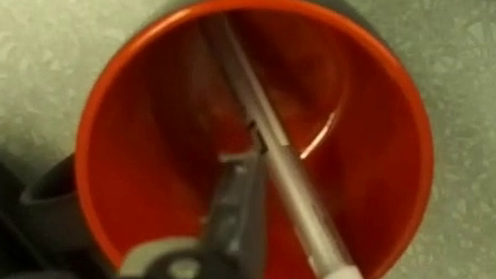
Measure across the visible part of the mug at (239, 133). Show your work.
Actual size ≈ 8.6 cm
Edges: (79, 122), (432, 147)
Size in pixels = √((432 - 79)² + (147 - 122)²) = 354 px
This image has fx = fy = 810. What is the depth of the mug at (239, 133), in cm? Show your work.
Depth = focal length × actual size / size in pixels = 810 × 8.6 / 354 = 19.7 cm
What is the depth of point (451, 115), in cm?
28.8
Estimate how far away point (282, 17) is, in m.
0.264
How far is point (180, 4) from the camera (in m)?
0.195
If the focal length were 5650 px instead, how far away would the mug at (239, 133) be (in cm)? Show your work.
Depth = focal length × actual size / size in pixels = 5650 × 8.6 / 354 = 137.3 cm
